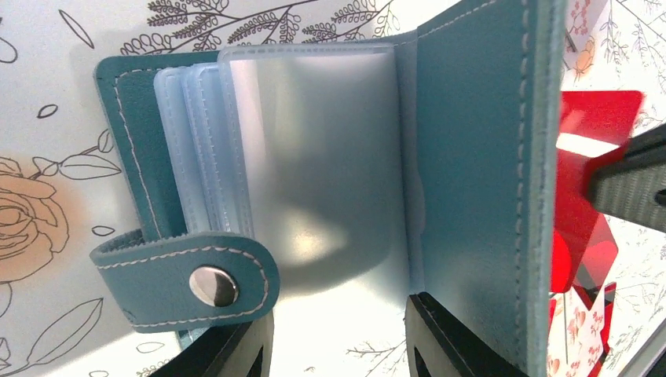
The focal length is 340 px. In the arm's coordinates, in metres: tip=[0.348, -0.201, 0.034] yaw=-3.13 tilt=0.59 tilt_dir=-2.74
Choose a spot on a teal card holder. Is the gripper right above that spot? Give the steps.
Teal card holder: pixel (477, 59)
Spot straight below the gripper: (323, 294)
Offset right in the image ≈ 0.014 m
Offset up in the image ≈ 0.064 m
Image right, in the arm's axes = (cos(yaw), sin(yaw)) = (cos(-3.13), sin(-3.13)) = (-1.000, -0.012)
Image up, in the arm's axes = (-sin(yaw), cos(yaw)) = (0.012, -1.000)
Move = offset right · image right + offset up · image up = 0.014 · (-1.000, -0.012) + 0.064 · (0.012, -1.000) = (-0.013, -0.064) m
Goal = tip + move = (0.348, -0.201) + (-0.013, -0.064) = (0.335, -0.265) m
Length of the move = √((-0.013)² + (-0.064)²) = 0.065 m
Lined up (within 0.02 m)? 0.065 ≥ 0.02, so no
